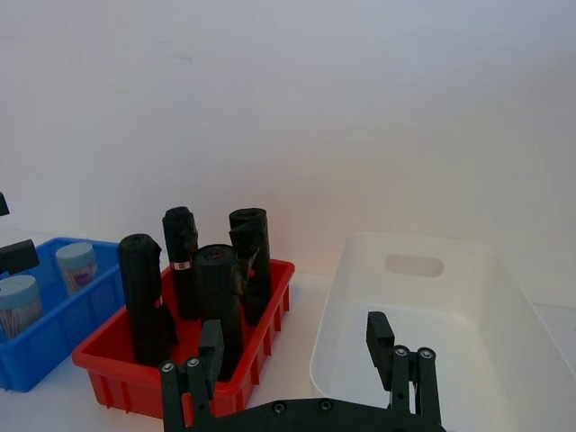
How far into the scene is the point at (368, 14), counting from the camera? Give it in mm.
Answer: Maybe 439 mm.
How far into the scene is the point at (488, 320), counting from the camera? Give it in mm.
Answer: Maybe 443 mm.
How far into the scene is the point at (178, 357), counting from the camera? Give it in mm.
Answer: Maybe 440 mm.
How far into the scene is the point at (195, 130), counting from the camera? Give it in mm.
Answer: Maybe 578 mm.
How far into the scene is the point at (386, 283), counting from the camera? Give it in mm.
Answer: Maybe 517 mm.
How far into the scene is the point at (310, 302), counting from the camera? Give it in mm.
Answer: Maybe 549 mm.
